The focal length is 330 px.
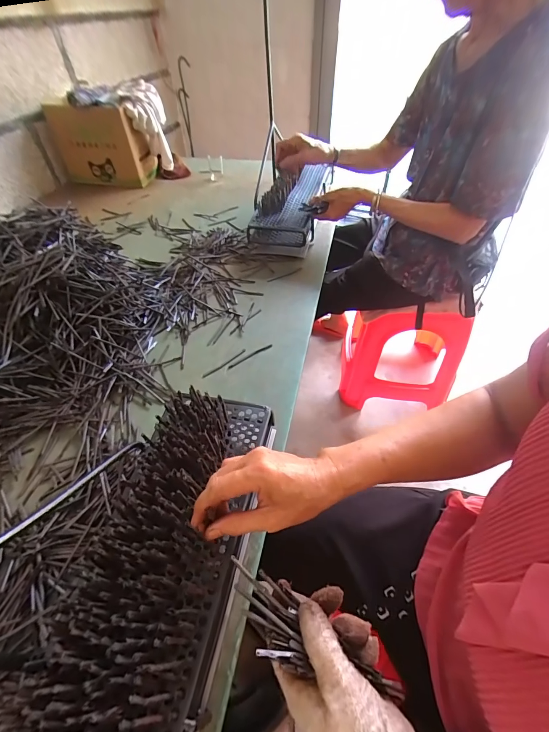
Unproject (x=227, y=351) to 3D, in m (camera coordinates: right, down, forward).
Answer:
(-0.092, -0.029, 0.641)

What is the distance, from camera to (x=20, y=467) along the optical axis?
19.14 inches

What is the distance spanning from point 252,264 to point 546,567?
79.2 centimetres

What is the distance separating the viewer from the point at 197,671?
0.895 feet

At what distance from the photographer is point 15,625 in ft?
1.130

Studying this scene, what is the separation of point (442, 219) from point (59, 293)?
775mm

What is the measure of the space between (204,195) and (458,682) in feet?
4.360

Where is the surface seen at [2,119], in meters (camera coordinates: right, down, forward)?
(-0.871, -0.789, 1.061)

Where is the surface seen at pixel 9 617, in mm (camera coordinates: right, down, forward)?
(-281, 266, 350)

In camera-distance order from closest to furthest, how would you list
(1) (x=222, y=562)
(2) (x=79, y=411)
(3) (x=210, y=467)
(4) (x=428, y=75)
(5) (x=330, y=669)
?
(5) (x=330, y=669)
(1) (x=222, y=562)
(3) (x=210, y=467)
(2) (x=79, y=411)
(4) (x=428, y=75)

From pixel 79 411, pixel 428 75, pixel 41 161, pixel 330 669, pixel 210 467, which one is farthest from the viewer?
pixel 41 161

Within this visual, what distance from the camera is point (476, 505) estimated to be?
0.379m

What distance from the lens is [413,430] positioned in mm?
344

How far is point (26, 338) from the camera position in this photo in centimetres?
58.3

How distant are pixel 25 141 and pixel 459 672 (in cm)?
171.4

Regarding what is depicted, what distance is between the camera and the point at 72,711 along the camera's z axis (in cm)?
23.7

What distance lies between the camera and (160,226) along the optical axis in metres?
1.016

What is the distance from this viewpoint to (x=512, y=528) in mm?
242

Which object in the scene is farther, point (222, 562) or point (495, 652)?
point (222, 562)

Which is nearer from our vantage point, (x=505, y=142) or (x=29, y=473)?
(x=29, y=473)

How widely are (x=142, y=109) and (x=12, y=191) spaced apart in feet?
1.715

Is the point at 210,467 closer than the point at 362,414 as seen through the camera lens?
Yes

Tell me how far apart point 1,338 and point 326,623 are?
0.636 m
